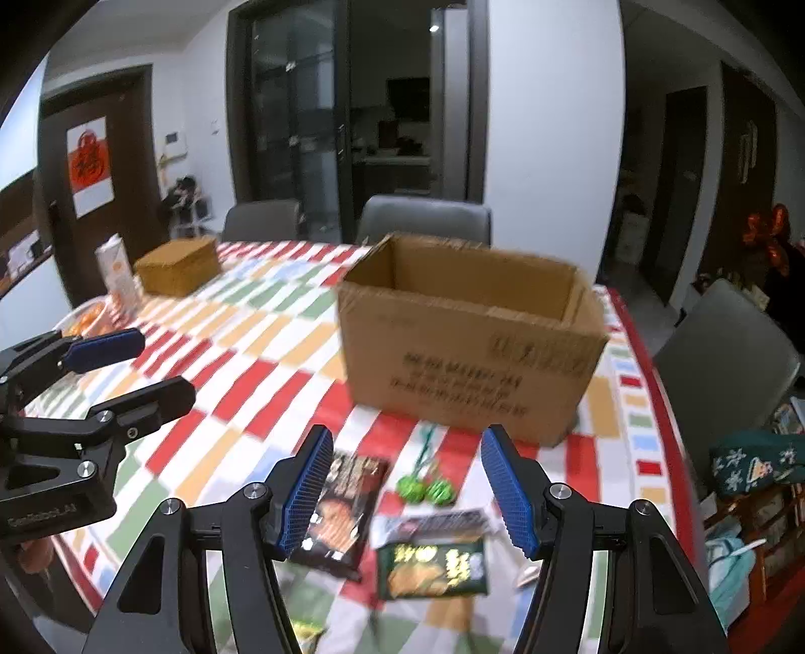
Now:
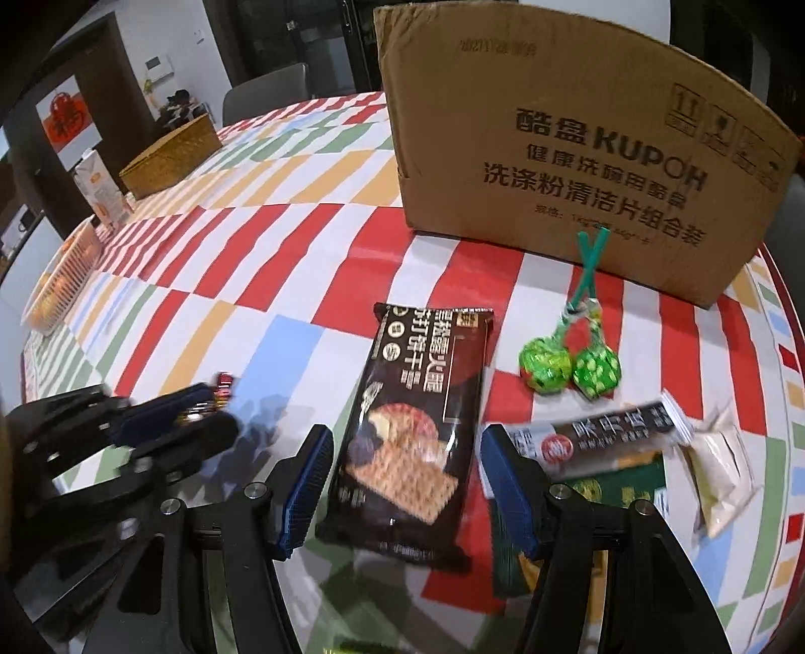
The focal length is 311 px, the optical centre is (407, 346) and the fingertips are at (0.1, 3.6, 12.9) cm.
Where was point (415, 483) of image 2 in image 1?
[336, 537]
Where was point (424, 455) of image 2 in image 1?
[343, 524]
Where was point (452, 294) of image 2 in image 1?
[370, 446]
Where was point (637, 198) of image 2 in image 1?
[477, 395]
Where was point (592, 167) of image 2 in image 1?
[447, 381]
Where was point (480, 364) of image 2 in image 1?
[378, 486]
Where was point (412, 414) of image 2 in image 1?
[339, 505]
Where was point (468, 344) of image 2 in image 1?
[370, 477]
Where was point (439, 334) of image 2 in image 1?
[355, 471]
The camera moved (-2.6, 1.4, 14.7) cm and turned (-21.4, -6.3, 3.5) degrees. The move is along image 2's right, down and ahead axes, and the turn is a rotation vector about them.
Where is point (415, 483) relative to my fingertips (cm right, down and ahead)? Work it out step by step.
Match in image 1: (336, 537)
Lens distortion: too large to triangulate
Depth ≈ 11.1 cm
Right of the camera ≈ 0.3 cm
Down from the camera ≈ 5.2 cm
Offset = (right, down, depth) − fingertips = (0.3, 5.2, 11.1) − (0.1, 3.6, 12.9) = (0.2, 1.6, -1.8) cm
Would closing now pinch that exact spot? maybe
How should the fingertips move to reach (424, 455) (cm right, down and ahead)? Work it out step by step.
Match in image 1: (343, 524)
Lens distortion: too large to triangulate
Depth ≈ 11.6 cm
Right of the camera = (x − centre x) × depth ÷ focal length = (424 − 407) × 11.6 ÷ 311 = 0.6 cm
Down from the camera = (y − centre y) × depth ÷ focal length = (455 − 346) × 11.6 ÷ 311 = 4.1 cm
Offset = (right, down, depth) − fingertips = (0.6, 4.1, 11.6) − (0.1, 3.6, 12.9) = (0.5, 0.5, -1.3) cm
Would closing now pinch that exact spot? yes
